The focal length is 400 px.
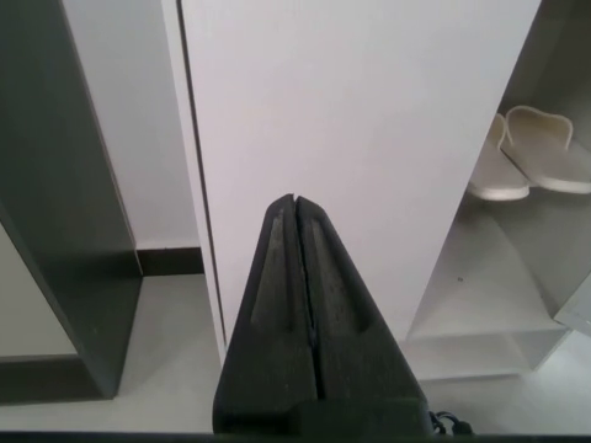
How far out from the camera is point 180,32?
10.96 inches

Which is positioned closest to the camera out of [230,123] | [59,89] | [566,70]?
[230,123]

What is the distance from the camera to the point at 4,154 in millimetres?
358

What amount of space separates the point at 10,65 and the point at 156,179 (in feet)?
0.993

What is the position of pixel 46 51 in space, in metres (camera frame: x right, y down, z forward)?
(-0.282, -0.193, 0.441)

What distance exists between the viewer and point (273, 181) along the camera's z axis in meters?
0.370

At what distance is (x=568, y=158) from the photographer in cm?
51.5

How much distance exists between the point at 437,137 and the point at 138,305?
2.018 feet

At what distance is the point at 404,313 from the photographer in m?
0.523

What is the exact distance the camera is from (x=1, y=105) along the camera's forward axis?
0.356m

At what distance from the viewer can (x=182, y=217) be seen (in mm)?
730

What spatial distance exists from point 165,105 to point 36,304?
317 mm

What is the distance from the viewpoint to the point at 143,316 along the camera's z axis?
732 mm

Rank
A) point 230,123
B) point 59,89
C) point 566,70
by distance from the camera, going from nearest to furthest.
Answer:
point 230,123 < point 59,89 < point 566,70

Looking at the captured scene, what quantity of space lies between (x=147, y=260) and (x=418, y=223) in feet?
1.807

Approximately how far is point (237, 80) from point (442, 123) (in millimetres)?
171

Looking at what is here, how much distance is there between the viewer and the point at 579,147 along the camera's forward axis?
54.9 centimetres

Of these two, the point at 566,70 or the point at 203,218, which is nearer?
the point at 203,218

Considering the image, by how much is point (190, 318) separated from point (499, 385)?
530 millimetres

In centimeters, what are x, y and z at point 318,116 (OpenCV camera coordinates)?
(1.7, -8.4, 33.3)

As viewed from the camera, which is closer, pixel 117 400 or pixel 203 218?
pixel 203 218

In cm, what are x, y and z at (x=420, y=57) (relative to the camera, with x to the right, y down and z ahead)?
(9.0, -12.0, 31.0)

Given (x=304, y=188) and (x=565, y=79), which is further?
(x=565, y=79)
